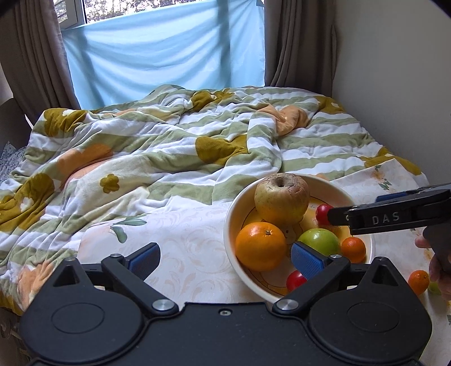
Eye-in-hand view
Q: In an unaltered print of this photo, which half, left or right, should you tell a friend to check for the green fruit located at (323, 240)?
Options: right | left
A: right
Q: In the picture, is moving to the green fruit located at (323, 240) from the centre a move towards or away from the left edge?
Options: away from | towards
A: away from
